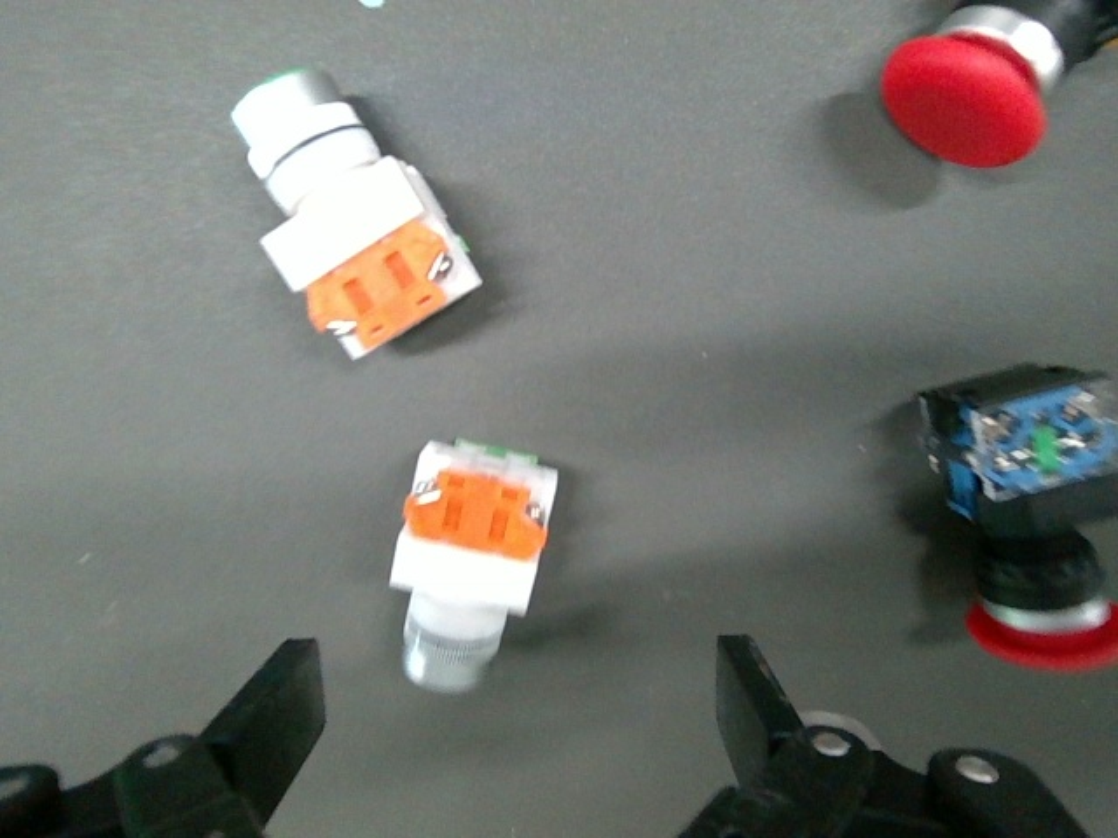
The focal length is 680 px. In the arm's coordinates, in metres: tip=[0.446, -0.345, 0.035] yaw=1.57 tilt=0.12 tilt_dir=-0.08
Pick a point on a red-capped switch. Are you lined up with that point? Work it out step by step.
Red-capped switch: at (965, 88)
Where the gripper would land: (531, 600)
Error right in the picture ≈ 0.101 m
Error up in the picture ≈ 0.135 m
Picture right, in the arm's axes = (cos(yaw), sin(yaw)) = (cos(1.57), sin(1.57)) = (0.001, 1.000)
Picture up, in the arm's axes = (-sin(yaw), cos(yaw)) = (-1.000, 0.001)
Move = error right × picture right + error up × picture up = 0.101 × (0.001, 1.000) + 0.135 × (-1.000, 0.001) = (-0.135, 0.101) m
Goal = tip + move = (0.446, -0.345) + (-0.135, 0.101) = (0.311, -0.244) m
Distance to move = √((-0.135)² + 0.101²) = 0.169 m
Lined up (within 0.02 m)? 0.169 ≥ 0.02, so no
